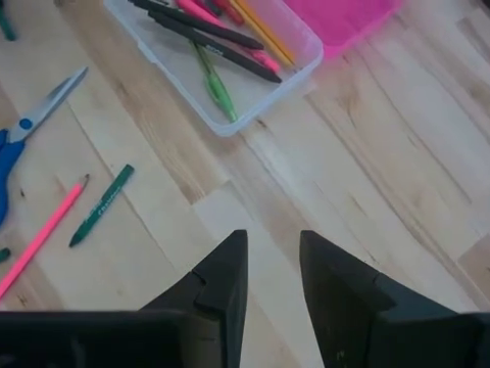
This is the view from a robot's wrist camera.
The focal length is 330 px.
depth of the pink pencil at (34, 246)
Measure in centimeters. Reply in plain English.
Roughly 28.8cm from the viewpoint.
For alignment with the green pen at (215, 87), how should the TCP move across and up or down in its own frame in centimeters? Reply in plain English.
3.8cm to the left and 3.3cm up in the gripper's own frame.
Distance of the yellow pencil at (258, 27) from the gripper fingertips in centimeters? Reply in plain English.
Around 29.5cm, I'd say.
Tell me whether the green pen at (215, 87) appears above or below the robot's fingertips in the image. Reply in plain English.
The green pen at (215, 87) appears above the robot's fingertips in the image.
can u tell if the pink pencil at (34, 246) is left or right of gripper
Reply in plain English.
That's left.
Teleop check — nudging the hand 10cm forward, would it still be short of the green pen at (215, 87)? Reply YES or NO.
YES.
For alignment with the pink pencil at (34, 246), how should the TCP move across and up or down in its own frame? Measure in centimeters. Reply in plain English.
In the gripper frame, pointing the fingers straight at the pink pencil at (34, 246) calls for a shift of 19.4cm to the left and 9.4cm down.
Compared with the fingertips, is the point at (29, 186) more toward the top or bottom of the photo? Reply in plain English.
The point at (29, 186) is closer to the top edge than the fingertips.
